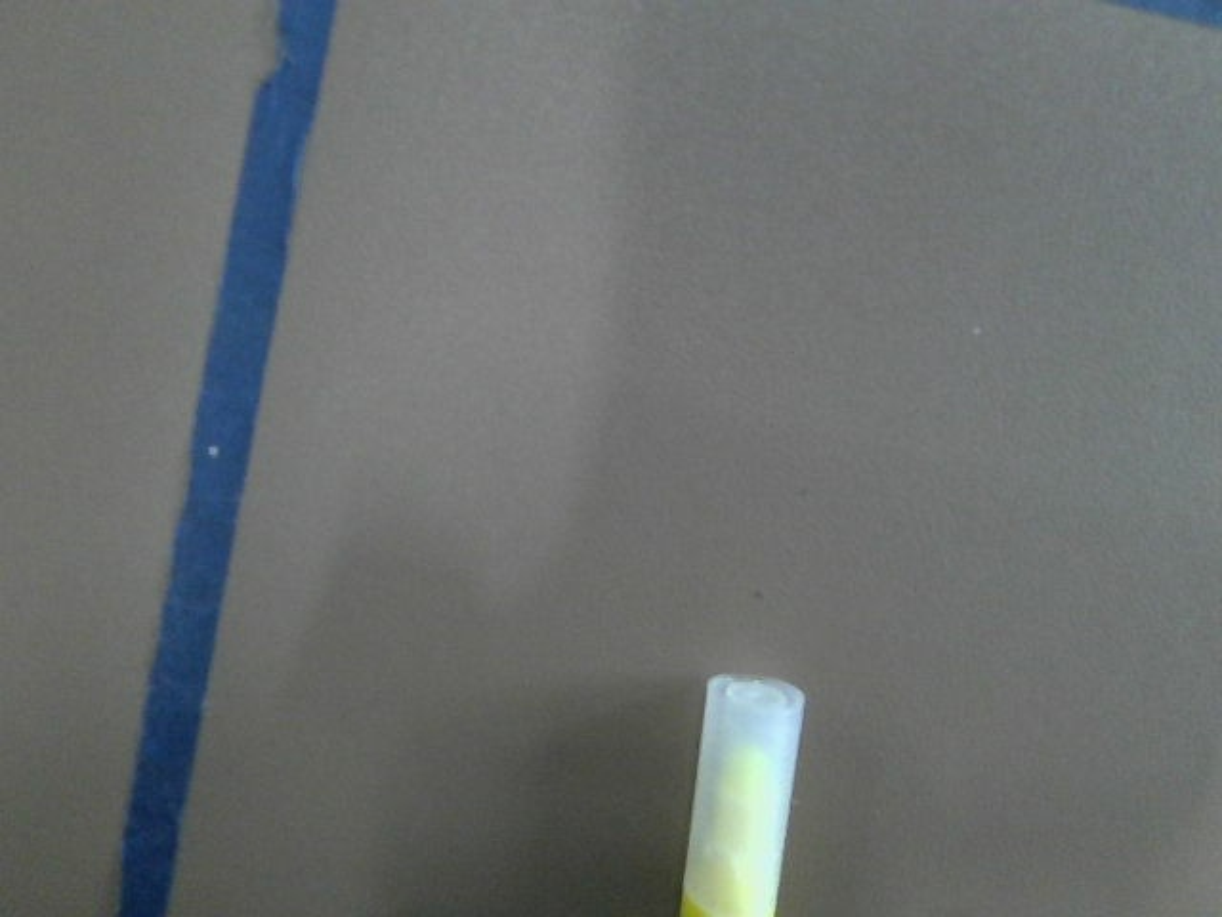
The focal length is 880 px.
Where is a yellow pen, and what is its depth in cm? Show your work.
Pixel: (753, 715)
Opposite edges: (696, 793), (789, 805)
Size in the image = √((789 − 696)² + (805 − 793)²) = 94 px
True size ≈ 1.5 cm
Distance from the camera = focal length × true size ÷ size in the image = 880 × 1.5 ÷ 94 = 14.0 cm
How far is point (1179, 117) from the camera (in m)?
0.14
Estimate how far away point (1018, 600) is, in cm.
14.8
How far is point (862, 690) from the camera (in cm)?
15.0
